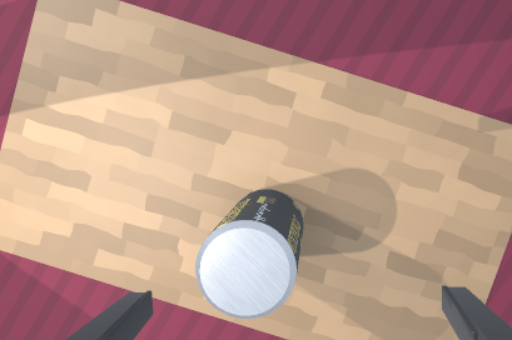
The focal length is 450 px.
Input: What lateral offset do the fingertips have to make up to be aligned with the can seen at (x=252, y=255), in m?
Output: Left by 0.04m
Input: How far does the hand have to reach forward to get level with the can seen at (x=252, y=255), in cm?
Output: About 13cm
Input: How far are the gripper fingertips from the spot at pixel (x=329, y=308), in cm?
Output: About 28cm
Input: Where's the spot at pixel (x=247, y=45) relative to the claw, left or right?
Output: Left
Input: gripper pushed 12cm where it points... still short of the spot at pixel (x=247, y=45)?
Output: Yes
